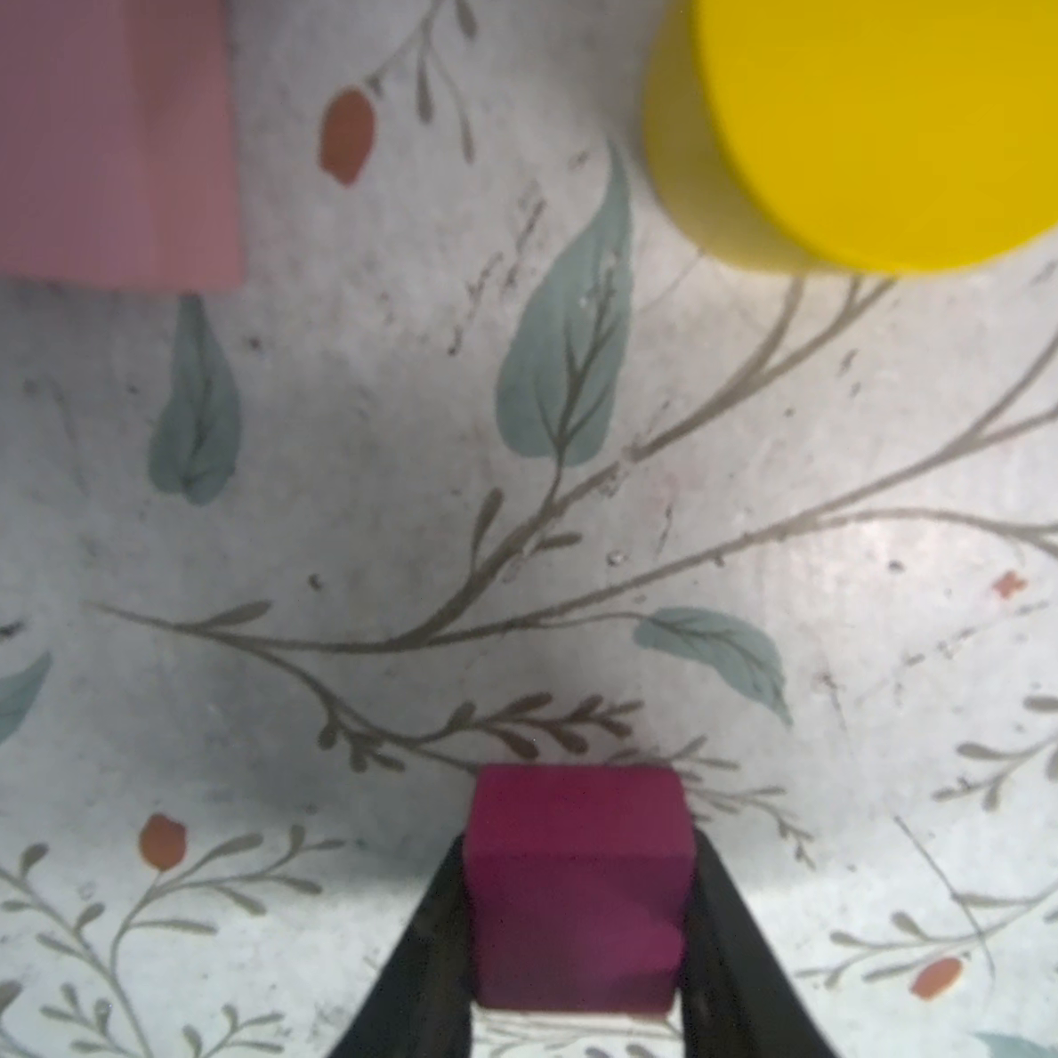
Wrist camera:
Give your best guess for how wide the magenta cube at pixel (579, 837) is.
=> 2.9 centimetres
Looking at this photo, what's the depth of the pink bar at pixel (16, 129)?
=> 4.9 centimetres
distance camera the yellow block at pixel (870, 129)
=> 3.6 centimetres
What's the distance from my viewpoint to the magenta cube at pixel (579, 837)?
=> 8.0 centimetres
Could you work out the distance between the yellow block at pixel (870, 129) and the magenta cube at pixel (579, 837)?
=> 7.7 centimetres
